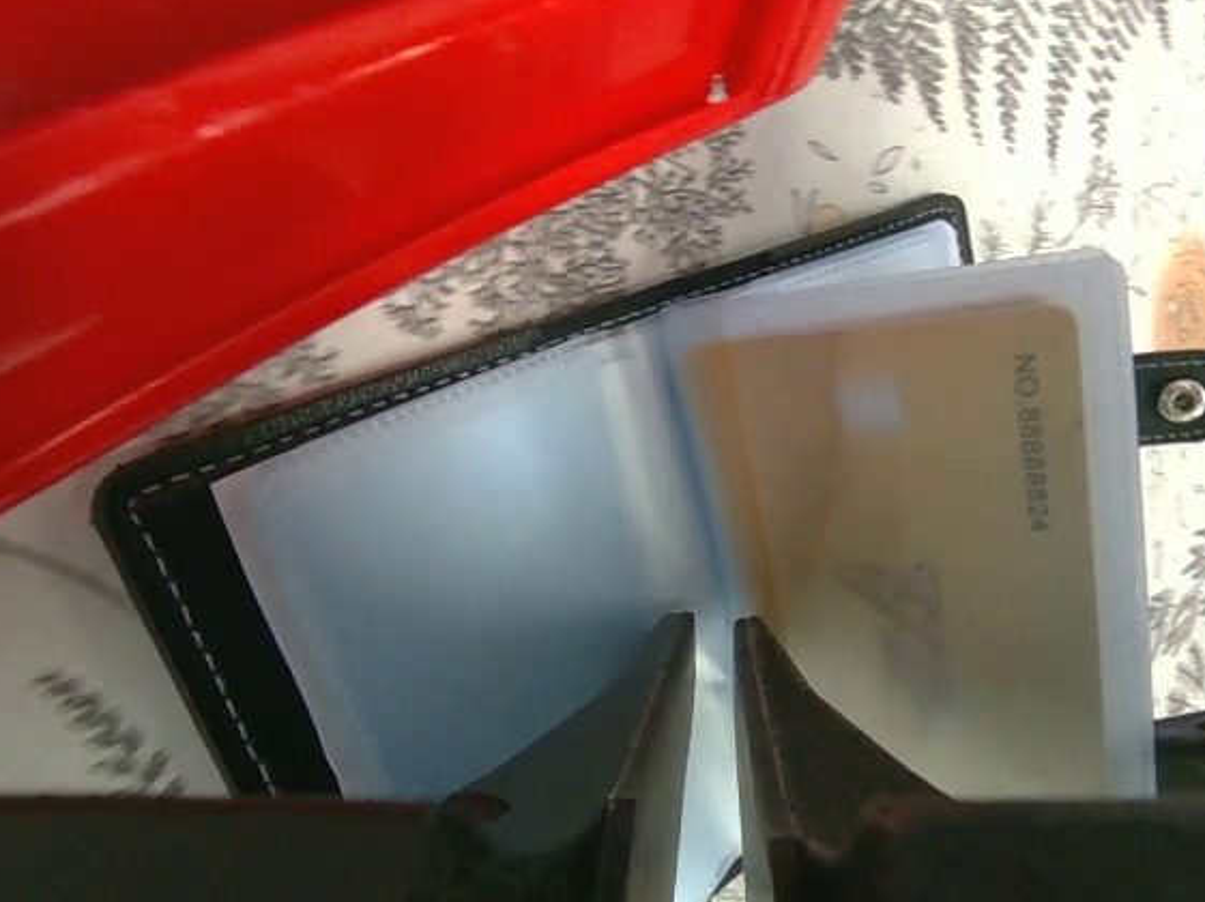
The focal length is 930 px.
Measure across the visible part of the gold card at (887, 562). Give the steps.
True size ~ 5.5 cm
Opposite edges: (737, 573), (1091, 548)
Size in pixels = sqrt((1091 - 737)**2 + (573 - 548)**2) = 355 px
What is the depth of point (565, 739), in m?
0.093
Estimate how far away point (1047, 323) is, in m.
0.113
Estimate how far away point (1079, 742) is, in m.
0.135
